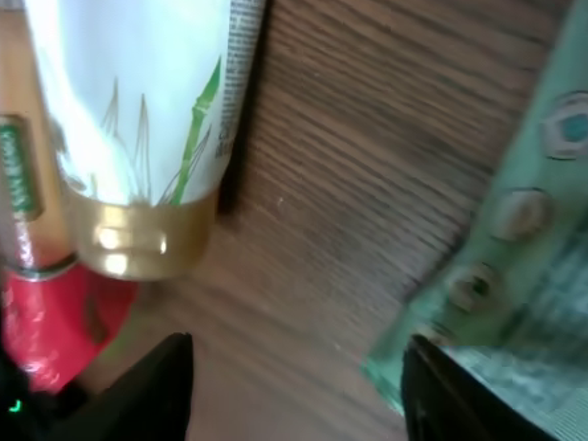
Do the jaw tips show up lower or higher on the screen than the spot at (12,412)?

higher

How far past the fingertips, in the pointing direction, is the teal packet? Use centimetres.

1.5

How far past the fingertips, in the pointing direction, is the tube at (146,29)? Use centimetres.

5.4

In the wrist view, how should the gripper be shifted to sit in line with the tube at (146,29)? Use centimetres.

left: 4.2; up: 6.5

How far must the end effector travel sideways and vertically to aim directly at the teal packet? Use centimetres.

right: 6.8; up: 0.3

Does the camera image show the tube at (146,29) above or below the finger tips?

above

